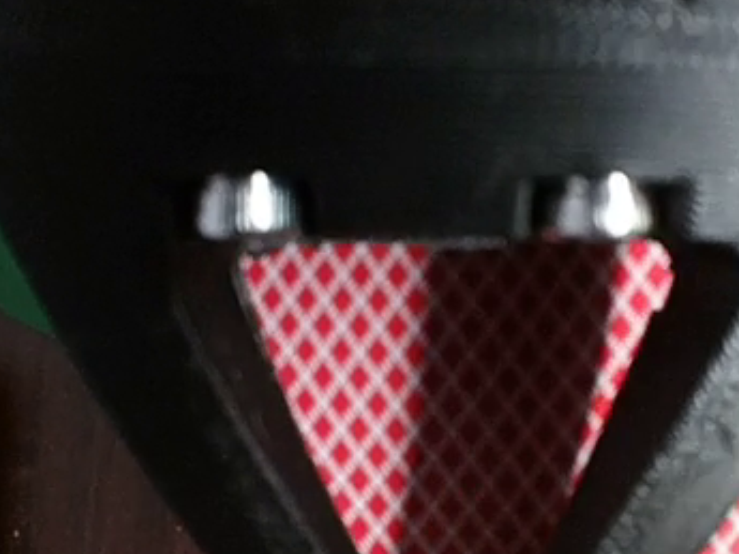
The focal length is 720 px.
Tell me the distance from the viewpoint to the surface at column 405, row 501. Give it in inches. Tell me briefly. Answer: About 3.0 inches.
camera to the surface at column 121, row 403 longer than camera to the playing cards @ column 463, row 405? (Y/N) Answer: N
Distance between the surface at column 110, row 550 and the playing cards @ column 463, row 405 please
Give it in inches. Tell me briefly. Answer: Looks like 11.3 inches.
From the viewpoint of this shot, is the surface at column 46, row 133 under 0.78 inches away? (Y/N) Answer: N
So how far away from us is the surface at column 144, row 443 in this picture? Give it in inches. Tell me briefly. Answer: Roughly 2.0 inches from the viewpoint.
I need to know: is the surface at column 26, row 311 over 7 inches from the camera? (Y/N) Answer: Y
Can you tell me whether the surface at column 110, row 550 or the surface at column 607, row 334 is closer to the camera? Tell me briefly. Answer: The nearer one is the surface at column 607, row 334.
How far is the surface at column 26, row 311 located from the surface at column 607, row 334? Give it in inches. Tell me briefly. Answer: They're about 12.2 inches apart.
